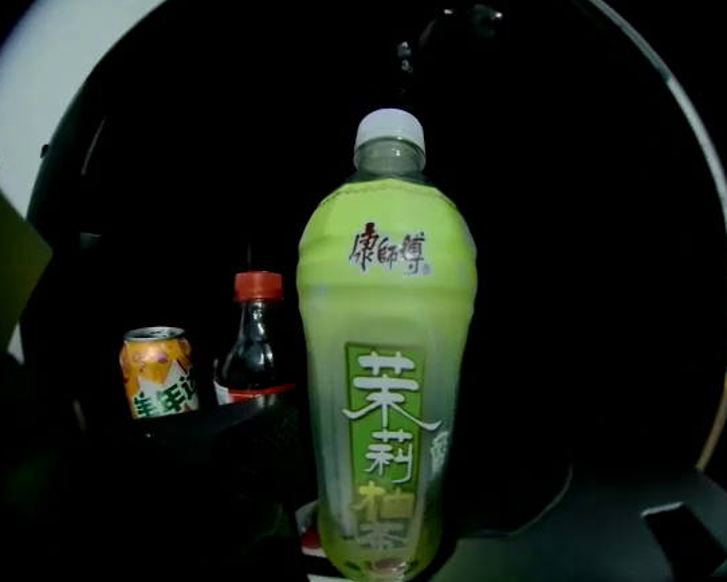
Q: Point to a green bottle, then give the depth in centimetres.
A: (381, 388), 6.1 centimetres
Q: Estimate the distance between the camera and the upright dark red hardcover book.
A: I don't see any upright dark red hardcover book in this image.
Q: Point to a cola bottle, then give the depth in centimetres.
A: (255, 346), 10.4 centimetres
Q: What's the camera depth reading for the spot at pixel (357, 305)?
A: 6.5 centimetres
